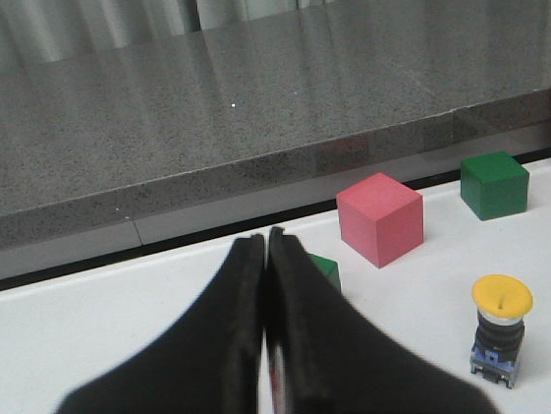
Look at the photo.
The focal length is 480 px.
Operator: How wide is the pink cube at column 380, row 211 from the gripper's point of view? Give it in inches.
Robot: 3.7 in
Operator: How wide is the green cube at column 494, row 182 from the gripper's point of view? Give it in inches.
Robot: 2.7 in
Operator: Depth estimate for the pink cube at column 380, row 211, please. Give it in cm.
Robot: 46.2 cm
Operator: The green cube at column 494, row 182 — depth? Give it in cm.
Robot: 48.9 cm
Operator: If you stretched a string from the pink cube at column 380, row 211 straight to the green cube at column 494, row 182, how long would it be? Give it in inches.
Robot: 5.0 in
